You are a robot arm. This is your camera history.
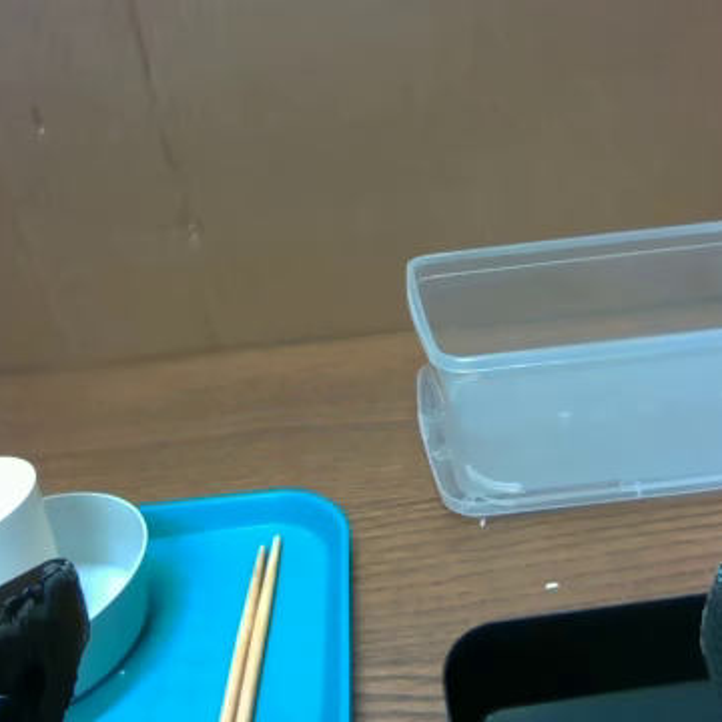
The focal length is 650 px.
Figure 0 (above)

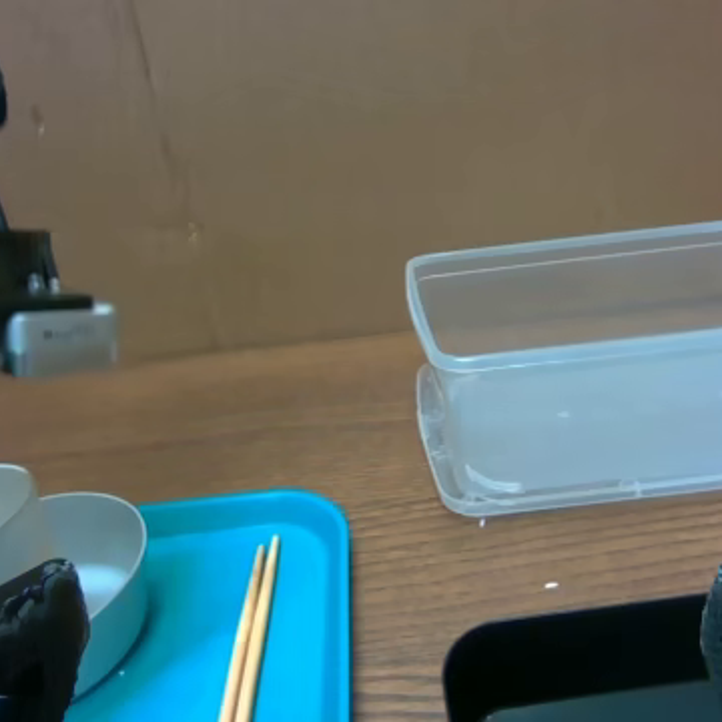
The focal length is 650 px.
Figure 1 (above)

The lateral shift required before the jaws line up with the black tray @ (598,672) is eighty-five millimetres right.
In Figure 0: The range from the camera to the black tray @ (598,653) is two hundred sixty-four millimetres.
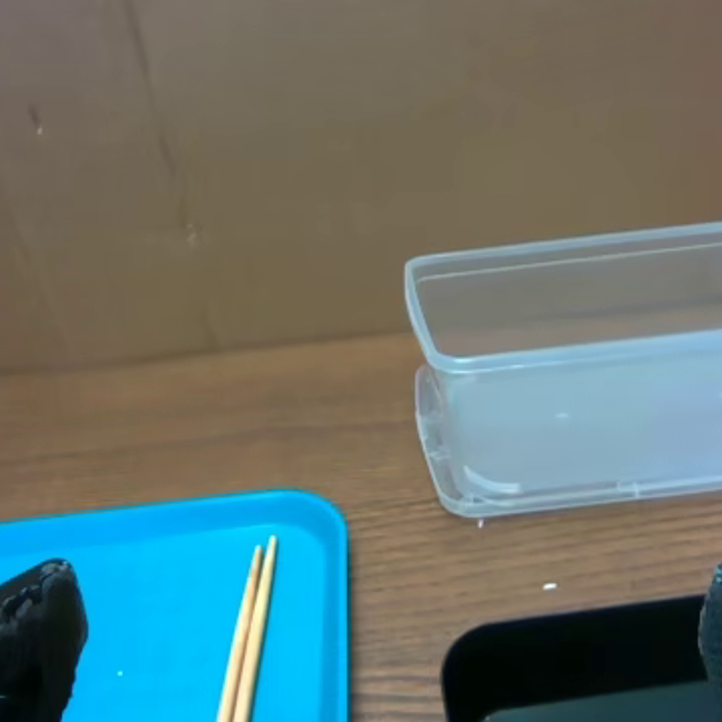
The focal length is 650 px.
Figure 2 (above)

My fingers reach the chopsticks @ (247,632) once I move seventy-one millimetres left, one hundred eighty-four millimetres down and one hundred sixty-two millimetres forward.
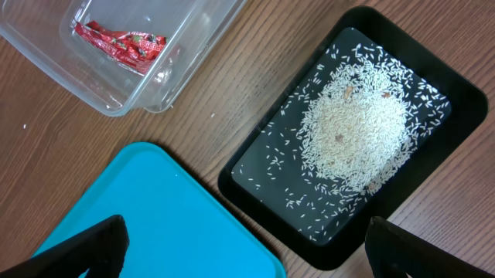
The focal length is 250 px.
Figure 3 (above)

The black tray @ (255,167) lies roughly two hundred forty-nine millimetres from the fingertips.
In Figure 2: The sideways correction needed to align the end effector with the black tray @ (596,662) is eighty-five millimetres right.
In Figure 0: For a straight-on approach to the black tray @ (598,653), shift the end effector eighty-four millimetres right and one hundred forty-eight millimetres down.
